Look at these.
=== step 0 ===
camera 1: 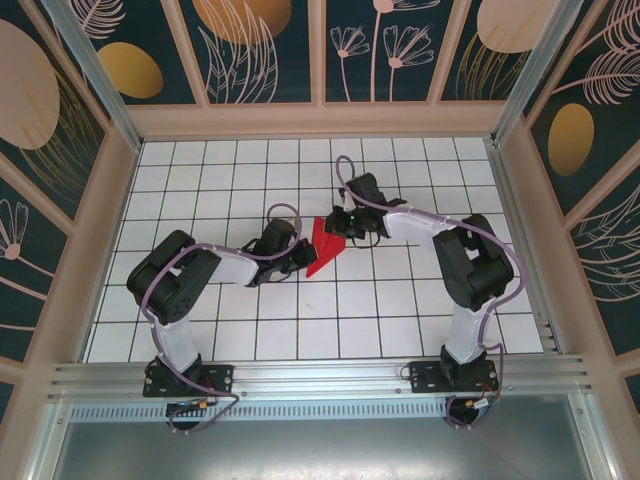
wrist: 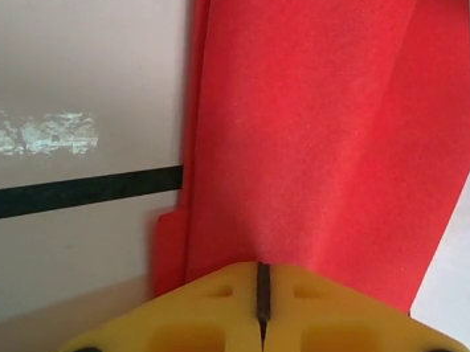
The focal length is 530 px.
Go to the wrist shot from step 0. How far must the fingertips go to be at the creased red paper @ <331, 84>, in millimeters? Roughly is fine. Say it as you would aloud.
thirty-nine millimetres

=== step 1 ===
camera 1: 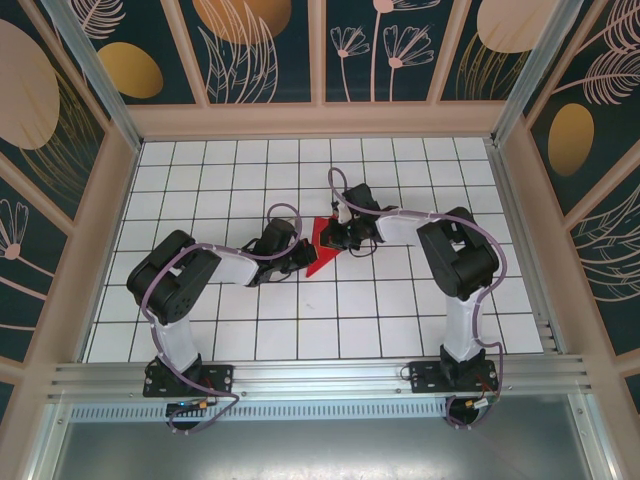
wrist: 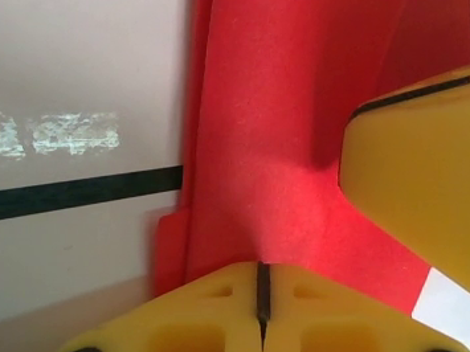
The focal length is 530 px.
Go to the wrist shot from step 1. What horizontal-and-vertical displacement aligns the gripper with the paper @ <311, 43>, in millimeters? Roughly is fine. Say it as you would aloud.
right nine millimetres; up thirty-eight millimetres

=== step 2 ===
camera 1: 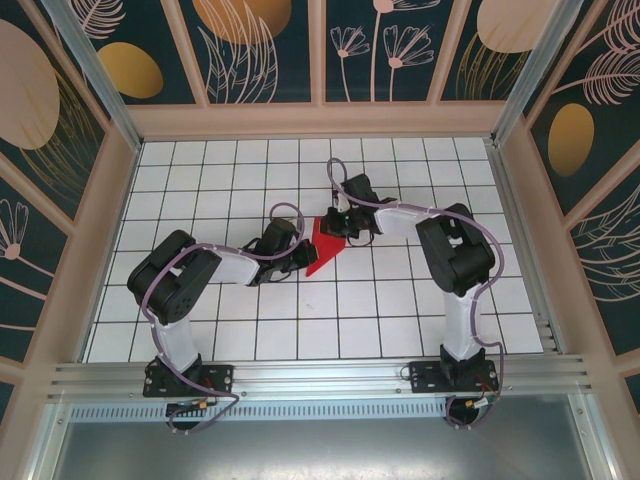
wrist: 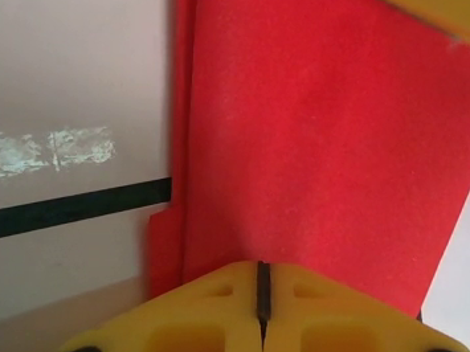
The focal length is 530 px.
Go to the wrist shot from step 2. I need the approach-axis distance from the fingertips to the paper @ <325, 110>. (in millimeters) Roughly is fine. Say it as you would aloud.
twenty-seven millimetres

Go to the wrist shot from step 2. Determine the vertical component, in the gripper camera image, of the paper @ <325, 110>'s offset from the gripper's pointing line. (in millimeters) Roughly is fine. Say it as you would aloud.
up twenty-two millimetres

